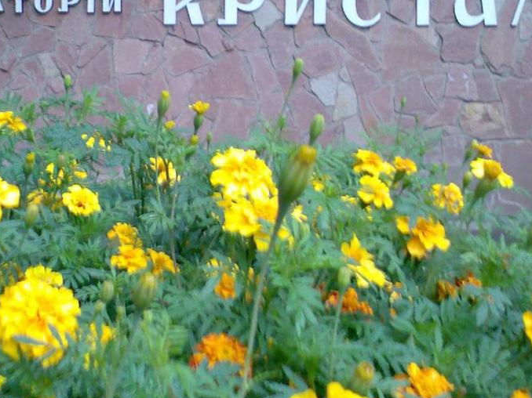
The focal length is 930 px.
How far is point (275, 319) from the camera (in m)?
0.586
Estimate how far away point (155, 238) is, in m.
0.860
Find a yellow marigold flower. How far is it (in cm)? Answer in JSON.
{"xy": [35, 320], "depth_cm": 52.1}
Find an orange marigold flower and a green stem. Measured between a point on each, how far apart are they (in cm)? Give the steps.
Orange marigold flower: at (426, 395), depth ≈ 57.4 cm
Green stem: at (335, 333), depth ≈ 56.6 cm
Gap in the image plane ≈ 6.9 cm
Depth gap = 57.4 − 56.6 = 0.8 cm
Total distance = √(gap in the image plane² + depth gap²) = √(6.9² + 0.8²) = 6.9 cm
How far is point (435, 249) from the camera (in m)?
0.743
